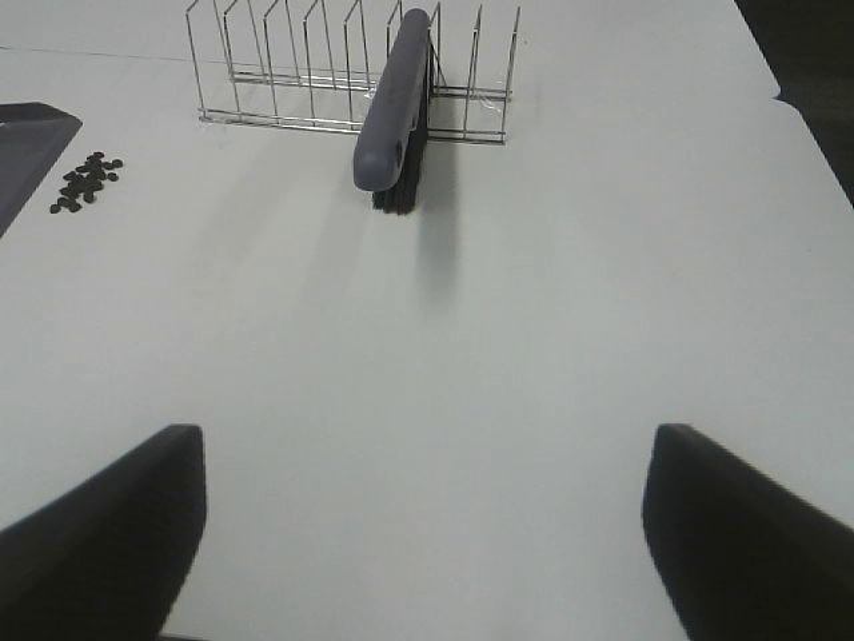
To be level with the brush located at (x=396, y=112), the gripper must still advance three hundred forty-six millimetres.
Measured left/right from the fingertips, the brush located at (x=396, y=112) sits thirteen millimetres left.
